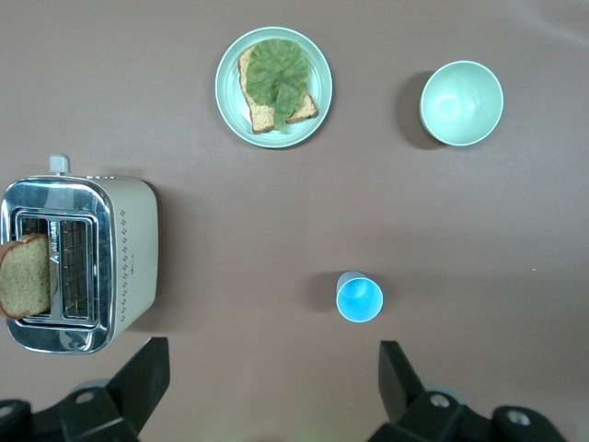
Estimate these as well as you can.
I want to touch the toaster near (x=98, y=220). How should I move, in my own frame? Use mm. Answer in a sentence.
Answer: Relative to the gripper's fingertips, the toaster is positioned 259 millimeters left, 40 millimeters up and 320 millimeters forward.
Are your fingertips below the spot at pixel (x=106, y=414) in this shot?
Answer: No.
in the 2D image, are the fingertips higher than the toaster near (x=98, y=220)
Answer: No.
